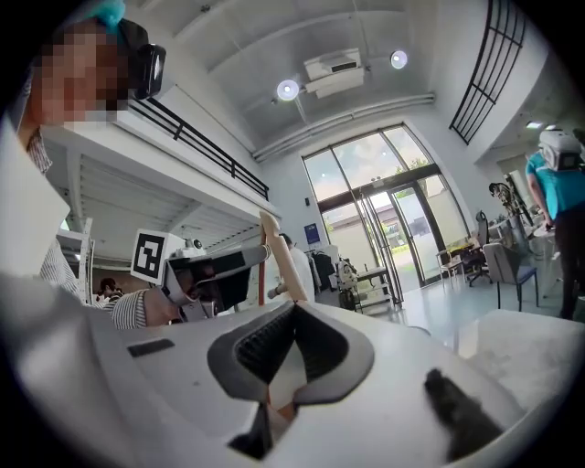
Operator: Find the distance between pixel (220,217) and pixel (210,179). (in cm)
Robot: 123.9 cm
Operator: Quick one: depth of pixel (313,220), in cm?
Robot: 332.7 cm
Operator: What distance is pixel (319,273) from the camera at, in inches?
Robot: 107.7 in
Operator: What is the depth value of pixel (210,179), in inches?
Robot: 69.5 in
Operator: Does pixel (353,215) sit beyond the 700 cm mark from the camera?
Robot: nope
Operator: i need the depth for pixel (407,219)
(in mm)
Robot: 2758 mm
